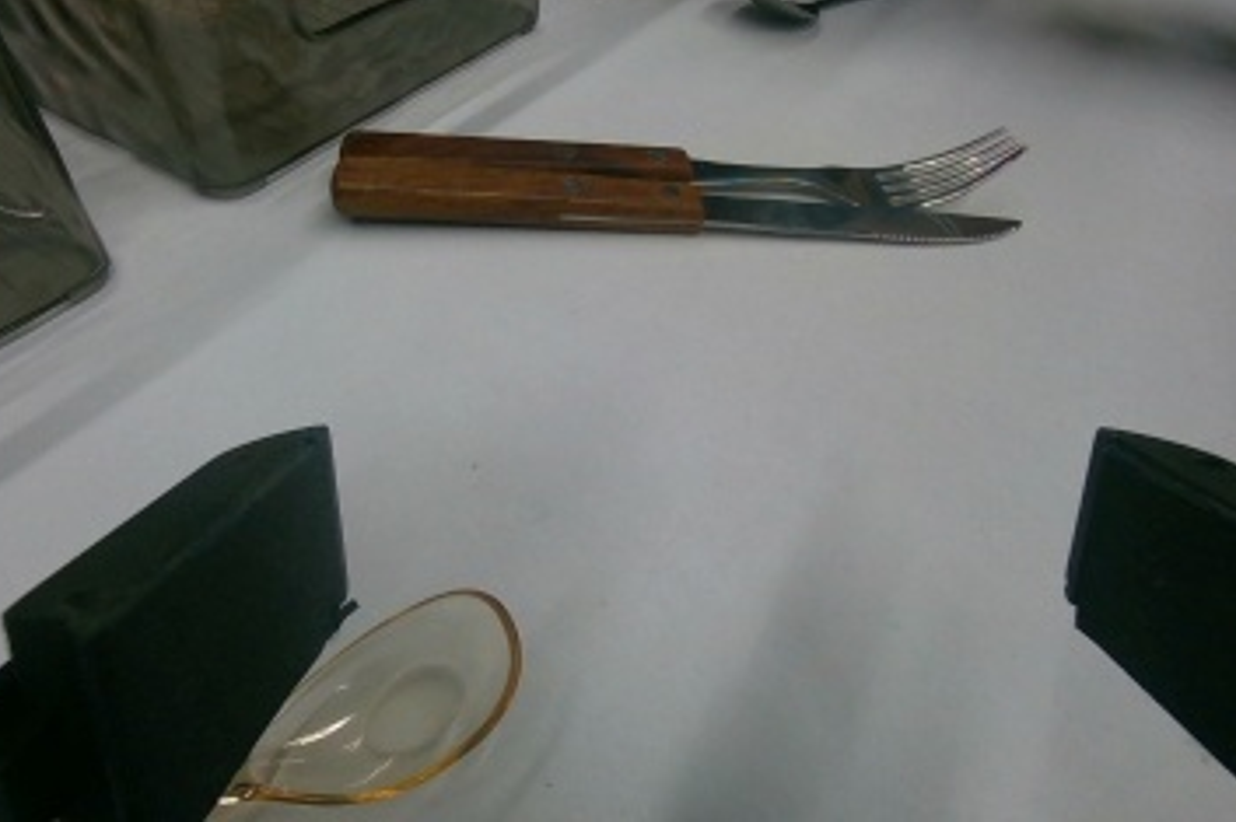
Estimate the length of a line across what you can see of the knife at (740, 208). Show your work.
True size ≈ 20.6 cm
Edge pixels: (333, 184), (1018, 225)
Apparent size = sqrt((1018 - 333)^2 + (225 - 184)^2) = 686 px
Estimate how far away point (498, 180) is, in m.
0.203
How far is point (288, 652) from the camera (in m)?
0.072
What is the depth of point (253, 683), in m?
0.066
